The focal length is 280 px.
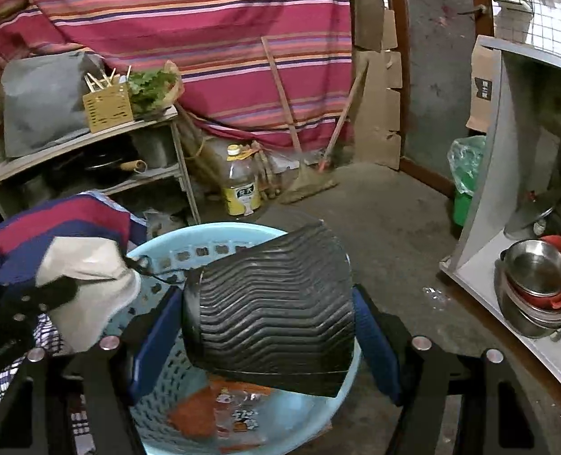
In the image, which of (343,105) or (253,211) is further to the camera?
(343,105)

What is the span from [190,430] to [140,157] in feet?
2.876

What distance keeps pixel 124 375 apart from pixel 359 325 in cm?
8.4

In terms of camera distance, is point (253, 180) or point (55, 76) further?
point (253, 180)

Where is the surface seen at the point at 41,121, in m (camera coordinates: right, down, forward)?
(-0.796, -0.345, 0.611)

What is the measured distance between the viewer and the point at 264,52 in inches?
44.72

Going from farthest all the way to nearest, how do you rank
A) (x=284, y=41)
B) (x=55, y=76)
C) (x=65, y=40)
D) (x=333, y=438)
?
(x=284, y=41), (x=65, y=40), (x=55, y=76), (x=333, y=438)

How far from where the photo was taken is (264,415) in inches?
11.70

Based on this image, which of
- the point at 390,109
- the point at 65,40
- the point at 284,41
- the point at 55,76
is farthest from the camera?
the point at 390,109

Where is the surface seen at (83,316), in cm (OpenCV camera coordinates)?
(-13.6, 6.4, 14.9)

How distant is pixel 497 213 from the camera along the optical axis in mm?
679

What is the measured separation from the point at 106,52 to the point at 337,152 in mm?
1297

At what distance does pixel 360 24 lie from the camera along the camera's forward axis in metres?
1.179

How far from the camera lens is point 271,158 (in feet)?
4.512

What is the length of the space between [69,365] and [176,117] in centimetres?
81.0

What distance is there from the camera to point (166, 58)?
0.939 m

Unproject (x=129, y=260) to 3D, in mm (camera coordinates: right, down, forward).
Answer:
(-117, 27, 191)

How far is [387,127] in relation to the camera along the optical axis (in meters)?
1.450

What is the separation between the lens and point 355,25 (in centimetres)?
118.9

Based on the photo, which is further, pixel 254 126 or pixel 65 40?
pixel 254 126

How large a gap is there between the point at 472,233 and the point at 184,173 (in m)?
0.884

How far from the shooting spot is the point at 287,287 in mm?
103
